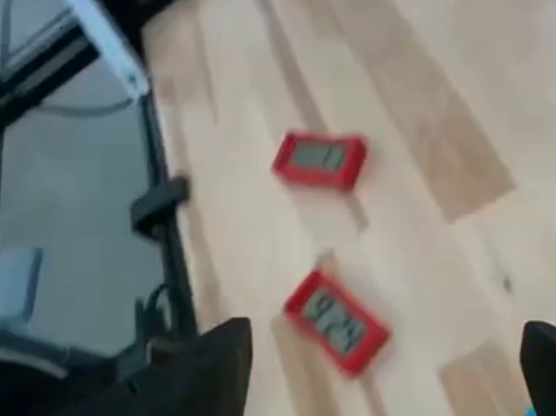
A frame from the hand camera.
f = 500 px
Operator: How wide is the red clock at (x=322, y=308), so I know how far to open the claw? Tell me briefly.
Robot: A gripper closing on the red clock at (x=322, y=308) needs an opening of about 1.3 inches.
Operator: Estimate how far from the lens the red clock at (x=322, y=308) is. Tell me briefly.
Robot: The depth of the red clock at (x=322, y=308) is 11.8 inches.
